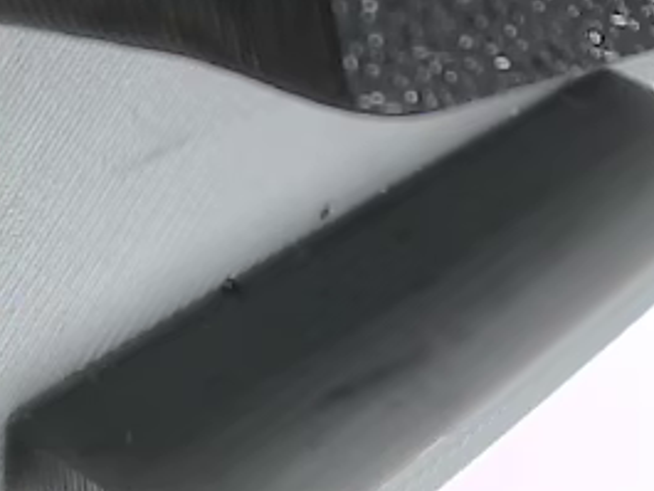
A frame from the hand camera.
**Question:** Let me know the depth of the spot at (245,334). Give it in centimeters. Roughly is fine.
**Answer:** 13

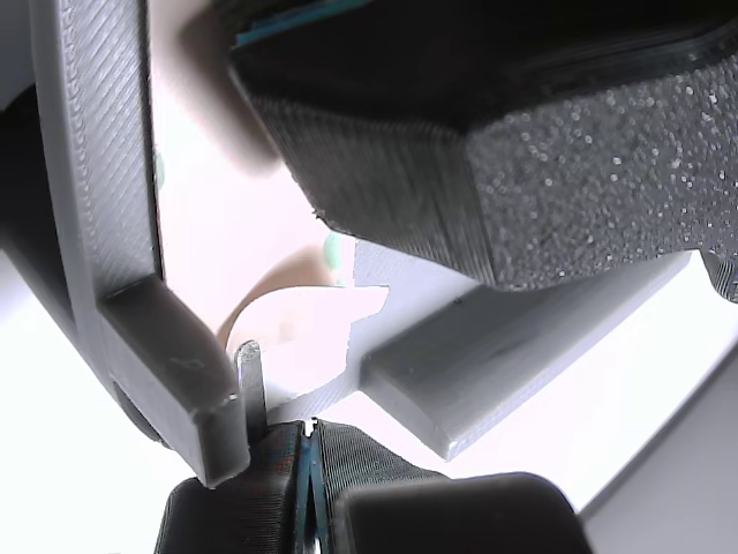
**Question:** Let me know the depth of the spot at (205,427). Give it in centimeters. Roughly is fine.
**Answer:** 8

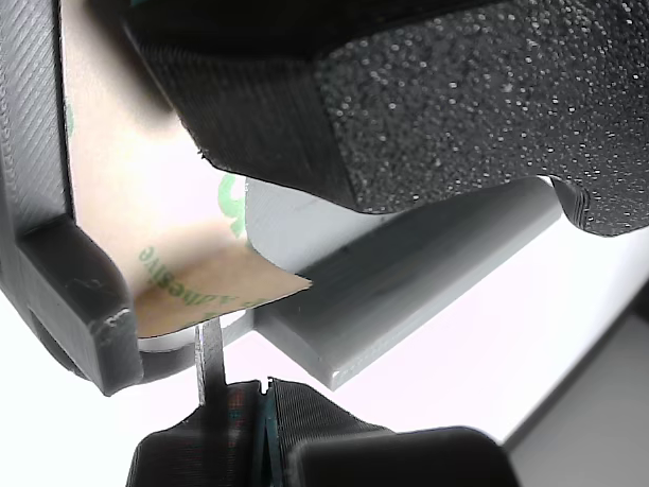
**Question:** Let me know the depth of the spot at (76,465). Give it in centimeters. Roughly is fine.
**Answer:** 18

